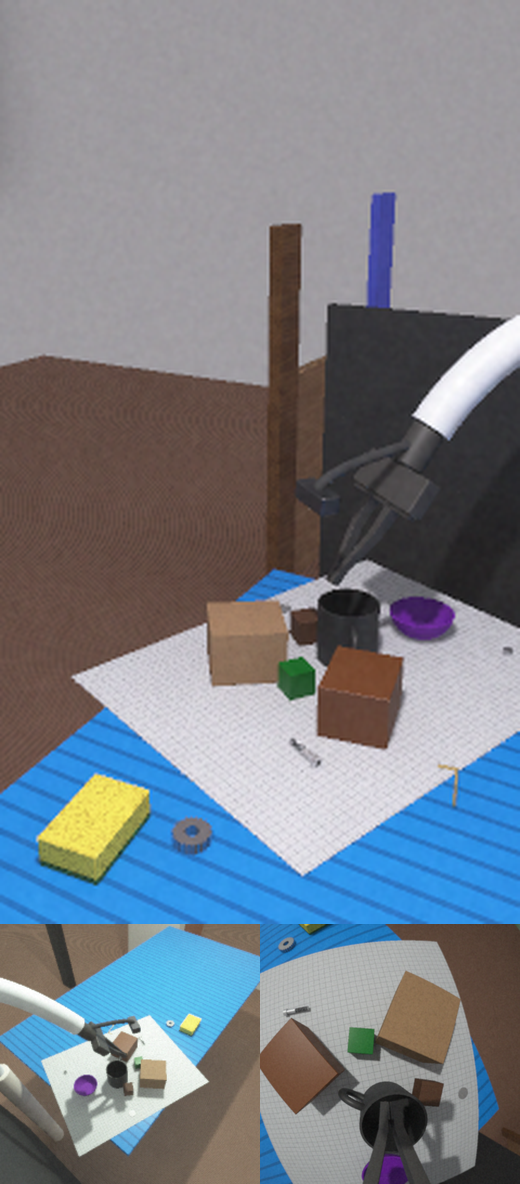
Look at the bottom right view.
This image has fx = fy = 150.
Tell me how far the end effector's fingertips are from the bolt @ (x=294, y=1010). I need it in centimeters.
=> Distance is 22.1 centimeters.
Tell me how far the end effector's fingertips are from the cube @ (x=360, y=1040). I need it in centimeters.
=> Distance is 11.4 centimeters.
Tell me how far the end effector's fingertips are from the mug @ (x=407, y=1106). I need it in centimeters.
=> Distance is 14.0 centimeters.
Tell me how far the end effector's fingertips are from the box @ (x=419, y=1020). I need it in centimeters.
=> Distance is 11.1 centimeters.
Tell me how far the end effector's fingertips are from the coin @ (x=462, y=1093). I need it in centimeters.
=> Distance is 21.2 centimeters.
